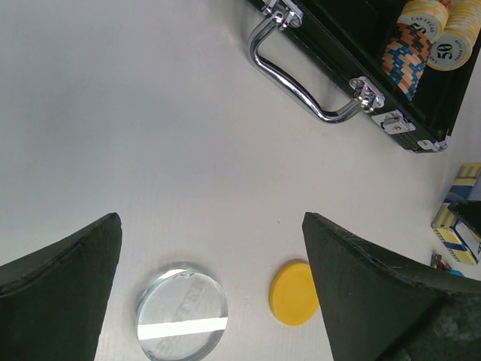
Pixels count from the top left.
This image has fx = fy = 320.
What is the separation between the fingertips and the yellow token located at (294,292)? Roughly is fine.
Answer: 14 cm
